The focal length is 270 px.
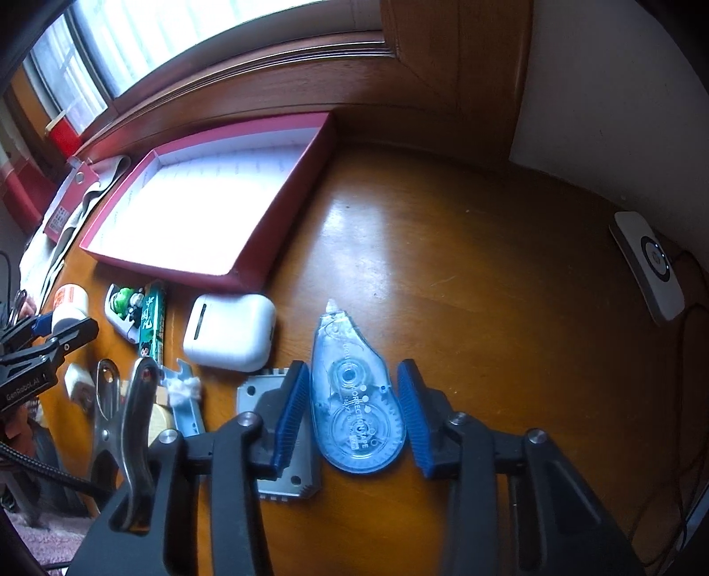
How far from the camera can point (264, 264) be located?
15.2 cm

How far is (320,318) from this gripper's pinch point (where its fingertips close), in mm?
33

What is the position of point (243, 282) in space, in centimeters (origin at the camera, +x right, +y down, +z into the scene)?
(-5.9, -0.8, 13.6)

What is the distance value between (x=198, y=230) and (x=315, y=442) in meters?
0.18

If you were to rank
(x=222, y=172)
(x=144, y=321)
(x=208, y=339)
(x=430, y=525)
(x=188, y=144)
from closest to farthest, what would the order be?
(x=430, y=525) → (x=208, y=339) → (x=144, y=321) → (x=222, y=172) → (x=188, y=144)

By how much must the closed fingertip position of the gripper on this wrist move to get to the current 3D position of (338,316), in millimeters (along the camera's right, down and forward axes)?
(-10, -27, 8)

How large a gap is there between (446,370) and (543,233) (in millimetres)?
120

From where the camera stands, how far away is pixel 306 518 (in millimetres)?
99

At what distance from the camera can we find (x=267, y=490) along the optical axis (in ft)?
0.33

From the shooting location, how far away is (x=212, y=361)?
12.5cm

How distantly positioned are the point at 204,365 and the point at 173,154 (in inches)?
12.05

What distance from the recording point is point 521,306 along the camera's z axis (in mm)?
134

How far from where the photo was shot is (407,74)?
5.58 inches

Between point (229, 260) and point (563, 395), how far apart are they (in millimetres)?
221

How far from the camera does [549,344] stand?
121 millimetres

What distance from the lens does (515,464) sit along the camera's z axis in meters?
0.06

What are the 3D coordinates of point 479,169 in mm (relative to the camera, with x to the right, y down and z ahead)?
(99, -102, 185)

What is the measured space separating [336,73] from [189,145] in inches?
8.34

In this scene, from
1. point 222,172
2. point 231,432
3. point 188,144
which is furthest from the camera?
point 188,144

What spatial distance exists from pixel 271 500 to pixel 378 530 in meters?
0.05

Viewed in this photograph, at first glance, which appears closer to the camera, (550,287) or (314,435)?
(314,435)

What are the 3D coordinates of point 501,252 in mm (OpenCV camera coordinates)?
(90, -28, 150)

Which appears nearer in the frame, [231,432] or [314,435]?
[231,432]

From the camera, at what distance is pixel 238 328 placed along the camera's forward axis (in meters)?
0.13

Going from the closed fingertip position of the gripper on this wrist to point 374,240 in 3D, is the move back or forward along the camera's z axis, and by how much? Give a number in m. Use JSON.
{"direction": "forward", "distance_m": 0.036}

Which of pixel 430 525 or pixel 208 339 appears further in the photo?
pixel 208 339

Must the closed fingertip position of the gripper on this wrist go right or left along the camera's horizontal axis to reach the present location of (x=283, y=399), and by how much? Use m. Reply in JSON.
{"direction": "left", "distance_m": 0.027}
